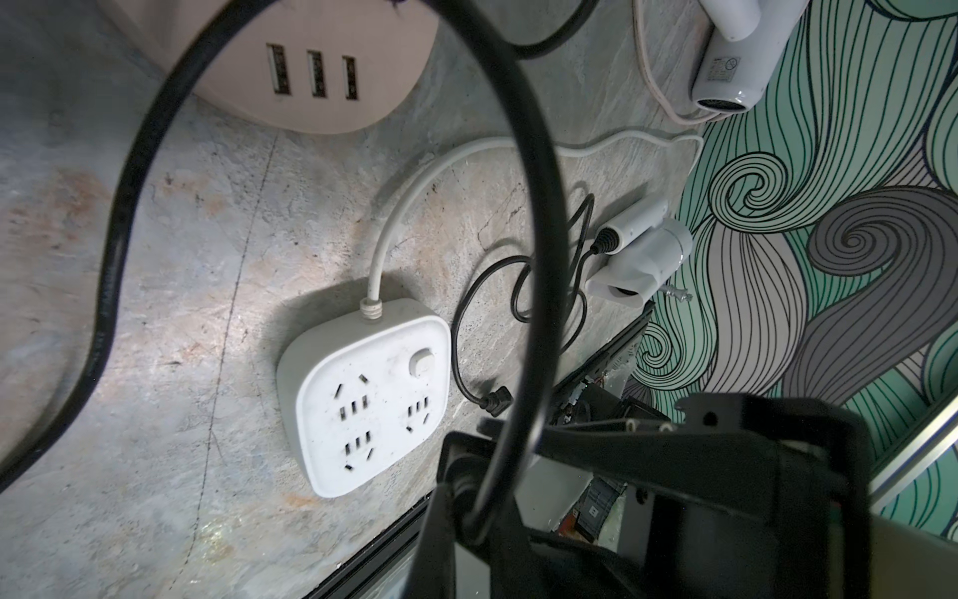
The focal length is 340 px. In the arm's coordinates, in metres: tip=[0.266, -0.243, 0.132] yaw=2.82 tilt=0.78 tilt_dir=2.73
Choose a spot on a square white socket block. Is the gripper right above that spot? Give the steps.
Square white socket block: at (360, 373)
Where the gripper would land: (308, 325)
Offset right in the image ≈ 0.012 m
Offset up in the image ≈ -0.024 m
Image right, in the arm's axes = (cos(yaw), sin(yaw)) = (cos(2.82), sin(2.82)) = (-0.949, 0.316)
Image up, in the arm's axes = (-sin(yaw), cos(yaw)) = (-0.316, -0.949)
Move = offset right · image right + offset up · image up = 0.012 · (-0.949, 0.316) + (-0.024) · (-0.316, -0.949) = (-0.004, 0.027) m
New position = tip + move = (0.266, -0.243) + (-0.004, 0.027) = (0.262, -0.216) m
Distance to move = √((-0.004)² + 0.027²) = 0.027 m
Lined up (within 0.02 m)? 0.027 ≥ 0.02, so no
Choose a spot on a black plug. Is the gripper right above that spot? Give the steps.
Black plug: at (497, 400)
Where the gripper would land: (308, 325)
Offset right in the image ≈ 0.138 m
Offset up in the image ≈ -0.139 m
Image right, in the arm's axes = (cos(yaw), sin(yaw)) = (cos(2.82), sin(2.82)) = (-0.949, 0.316)
Image up, in the arm's axes = (-sin(yaw), cos(yaw)) = (-0.316, -0.949)
Move = offset right · image right + offset up · image up = 0.138 · (-0.949, 0.316) + (-0.139) · (-0.316, -0.949) = (-0.087, 0.176) m
New position = tip + move = (0.266, -0.243) + (-0.087, 0.176) = (0.179, -0.067) m
Distance to move = √((-0.087)² + 0.176²) = 0.196 m
Lined up (within 0.02 m)? 0.196 ≥ 0.02, so no
